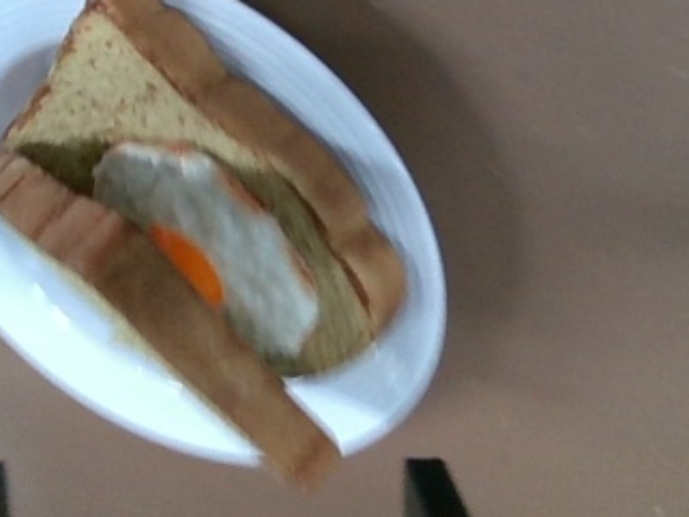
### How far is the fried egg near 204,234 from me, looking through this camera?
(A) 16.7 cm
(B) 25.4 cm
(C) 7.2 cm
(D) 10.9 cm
B

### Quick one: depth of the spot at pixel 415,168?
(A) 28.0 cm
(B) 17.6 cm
A

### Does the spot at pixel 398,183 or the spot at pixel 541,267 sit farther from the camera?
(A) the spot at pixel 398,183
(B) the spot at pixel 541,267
B

